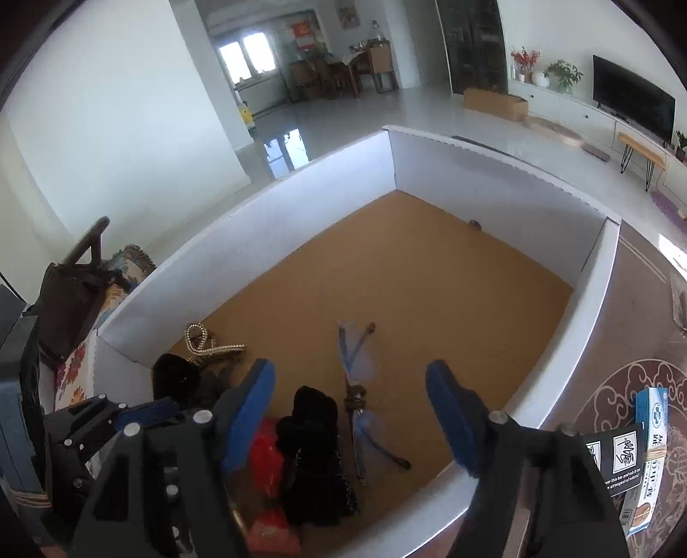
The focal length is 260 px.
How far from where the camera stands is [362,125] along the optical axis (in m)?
2.198

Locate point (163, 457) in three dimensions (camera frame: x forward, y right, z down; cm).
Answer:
(5.9, -6.2, 5.4)

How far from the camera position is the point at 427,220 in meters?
0.320

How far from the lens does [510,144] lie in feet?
4.811

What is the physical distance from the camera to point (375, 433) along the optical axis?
186 millimetres

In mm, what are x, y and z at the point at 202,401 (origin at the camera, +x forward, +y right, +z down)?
(203, -136, 99)

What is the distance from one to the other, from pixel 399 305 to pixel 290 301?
0.119 metres

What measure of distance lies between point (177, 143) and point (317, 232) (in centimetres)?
173.2

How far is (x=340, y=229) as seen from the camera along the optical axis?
13.31 inches

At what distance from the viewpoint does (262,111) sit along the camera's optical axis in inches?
146.36

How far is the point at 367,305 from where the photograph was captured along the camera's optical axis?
270 mm

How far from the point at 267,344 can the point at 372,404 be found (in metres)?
0.126

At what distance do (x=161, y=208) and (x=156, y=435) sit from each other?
2024mm

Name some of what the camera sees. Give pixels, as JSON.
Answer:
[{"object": "black carton", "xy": [618, 455]}, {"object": "blue-white carton", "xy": [650, 433]}, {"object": "clear glasses", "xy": [359, 386]}]

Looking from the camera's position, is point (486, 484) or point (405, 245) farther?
point (405, 245)

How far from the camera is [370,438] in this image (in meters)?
0.184

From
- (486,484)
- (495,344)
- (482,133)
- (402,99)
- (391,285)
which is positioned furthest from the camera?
(402,99)

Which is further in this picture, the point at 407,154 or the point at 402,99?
the point at 402,99
